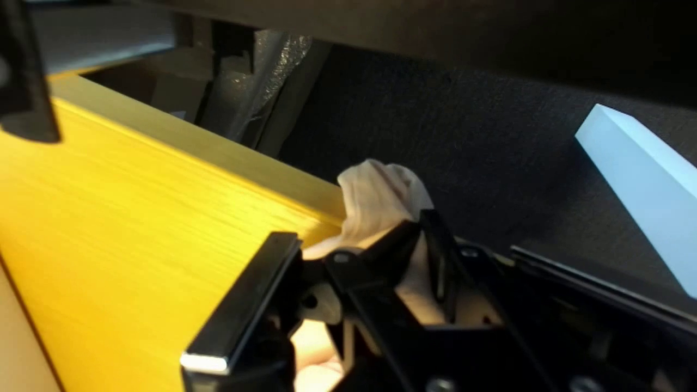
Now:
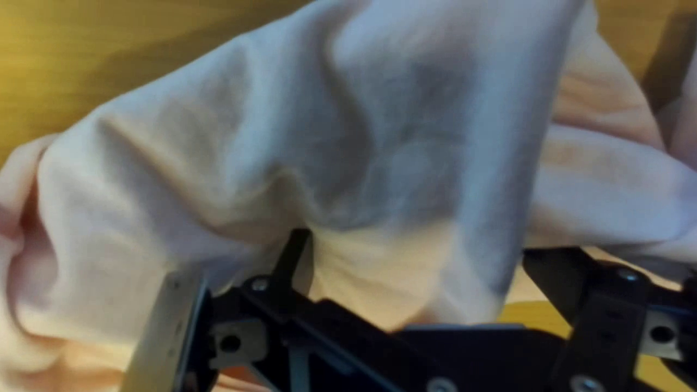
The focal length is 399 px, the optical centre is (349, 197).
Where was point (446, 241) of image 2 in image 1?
out of view
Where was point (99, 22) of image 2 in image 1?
out of view
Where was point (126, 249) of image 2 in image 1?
out of view
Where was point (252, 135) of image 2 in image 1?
out of view
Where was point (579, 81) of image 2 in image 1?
out of view
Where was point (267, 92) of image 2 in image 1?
out of view
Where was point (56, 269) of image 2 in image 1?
out of view
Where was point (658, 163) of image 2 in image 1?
out of view
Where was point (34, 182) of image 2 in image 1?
out of view
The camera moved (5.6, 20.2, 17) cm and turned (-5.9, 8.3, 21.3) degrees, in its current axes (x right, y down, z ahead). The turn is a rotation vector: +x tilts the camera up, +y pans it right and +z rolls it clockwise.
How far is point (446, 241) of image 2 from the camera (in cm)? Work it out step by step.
In image 1: out of view, so can't triangulate
Depth by eye ≈ 12.6 cm
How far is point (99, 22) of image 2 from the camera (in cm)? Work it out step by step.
In image 1: out of view, so can't triangulate
Depth by eye ≈ 11.6 cm
